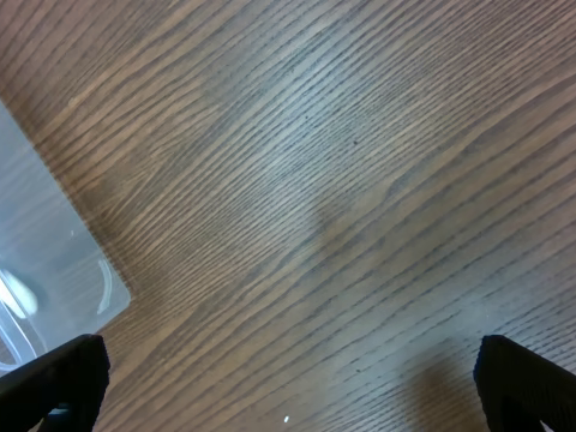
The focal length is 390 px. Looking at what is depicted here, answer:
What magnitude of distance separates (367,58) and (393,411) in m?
0.214

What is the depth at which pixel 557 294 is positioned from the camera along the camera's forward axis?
0.703 ft

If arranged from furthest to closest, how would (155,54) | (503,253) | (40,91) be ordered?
1. (40,91)
2. (155,54)
3. (503,253)

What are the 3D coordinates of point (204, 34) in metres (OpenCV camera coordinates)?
(-0.051, -0.110, 0.234)

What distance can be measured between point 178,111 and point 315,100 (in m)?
0.087

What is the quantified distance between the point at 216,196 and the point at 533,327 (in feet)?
0.660

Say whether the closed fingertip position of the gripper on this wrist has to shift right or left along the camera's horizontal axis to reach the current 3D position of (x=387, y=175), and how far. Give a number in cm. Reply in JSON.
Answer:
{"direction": "right", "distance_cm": 5.8}

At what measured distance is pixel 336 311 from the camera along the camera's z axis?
0.243 meters

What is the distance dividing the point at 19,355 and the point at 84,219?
12.9cm

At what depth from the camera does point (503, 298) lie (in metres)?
0.221

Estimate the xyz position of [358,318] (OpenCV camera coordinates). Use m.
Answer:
(0.043, 0.063, 0.240)

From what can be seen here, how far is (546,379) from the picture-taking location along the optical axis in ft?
0.229

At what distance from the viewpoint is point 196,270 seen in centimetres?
26.0

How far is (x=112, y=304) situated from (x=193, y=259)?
75mm

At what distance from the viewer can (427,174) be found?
219 mm

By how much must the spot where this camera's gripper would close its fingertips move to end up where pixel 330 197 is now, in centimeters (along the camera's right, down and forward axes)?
(2.6, -4.6, 13.8)

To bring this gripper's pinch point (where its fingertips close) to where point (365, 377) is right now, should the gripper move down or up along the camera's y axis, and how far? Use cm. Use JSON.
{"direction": "down", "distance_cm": 6.7}

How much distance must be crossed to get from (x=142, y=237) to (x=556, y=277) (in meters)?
0.253

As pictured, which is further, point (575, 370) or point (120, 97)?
point (120, 97)

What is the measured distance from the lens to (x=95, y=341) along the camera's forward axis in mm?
92

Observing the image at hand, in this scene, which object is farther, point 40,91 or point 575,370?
point 40,91

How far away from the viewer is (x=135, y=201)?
26.1 cm

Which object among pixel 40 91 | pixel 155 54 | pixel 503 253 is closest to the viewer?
pixel 503 253

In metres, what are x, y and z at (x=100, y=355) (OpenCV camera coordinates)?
(-0.046, 0.034, 0.094)

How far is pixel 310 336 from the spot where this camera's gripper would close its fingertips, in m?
0.161

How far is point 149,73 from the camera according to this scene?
0.805 feet

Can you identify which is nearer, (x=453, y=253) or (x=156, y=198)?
(x=453, y=253)
